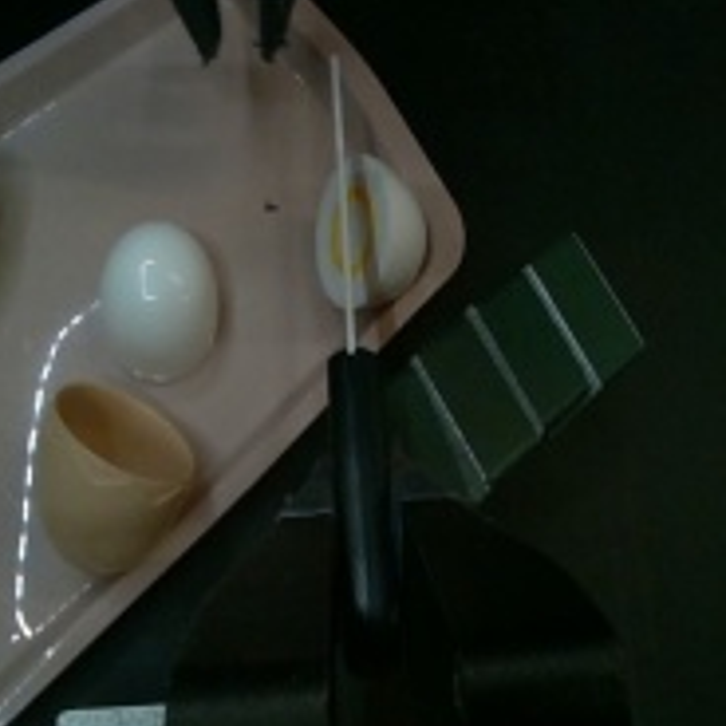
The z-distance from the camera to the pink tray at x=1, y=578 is 190 millimeters.
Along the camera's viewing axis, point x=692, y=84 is 301 millimeters out.
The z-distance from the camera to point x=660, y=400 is 246 millimeters.
